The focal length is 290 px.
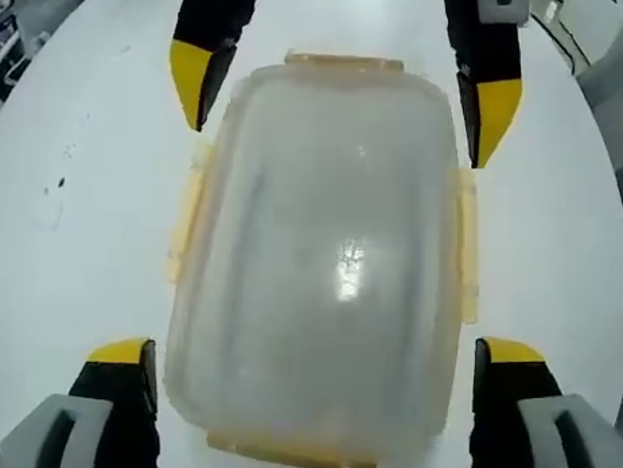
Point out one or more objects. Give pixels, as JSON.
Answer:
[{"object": "clear plastic container", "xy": [323, 273]}, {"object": "white table", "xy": [67, 219]}]

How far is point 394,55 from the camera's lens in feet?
0.696

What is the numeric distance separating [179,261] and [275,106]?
13.2cm

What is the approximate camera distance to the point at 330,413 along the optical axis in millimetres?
139

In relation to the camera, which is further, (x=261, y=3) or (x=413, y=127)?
(x=261, y=3)

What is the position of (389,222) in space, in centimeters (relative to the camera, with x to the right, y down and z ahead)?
(4.8, -0.7, 17.1)

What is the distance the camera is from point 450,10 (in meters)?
0.074

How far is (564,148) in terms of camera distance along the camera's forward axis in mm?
172

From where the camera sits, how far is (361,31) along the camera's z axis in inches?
8.89

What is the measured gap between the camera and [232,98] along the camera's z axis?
214 millimetres

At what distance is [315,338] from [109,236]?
0.180m

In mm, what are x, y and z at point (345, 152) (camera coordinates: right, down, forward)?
(23, -55, 188)

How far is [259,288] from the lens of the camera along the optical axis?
16.5cm

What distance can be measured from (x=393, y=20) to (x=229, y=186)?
0.240m

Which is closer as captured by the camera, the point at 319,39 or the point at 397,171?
the point at 397,171

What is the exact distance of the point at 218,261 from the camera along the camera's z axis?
0.569 ft

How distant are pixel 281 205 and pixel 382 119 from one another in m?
0.098

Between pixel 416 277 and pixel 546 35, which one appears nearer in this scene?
pixel 416 277
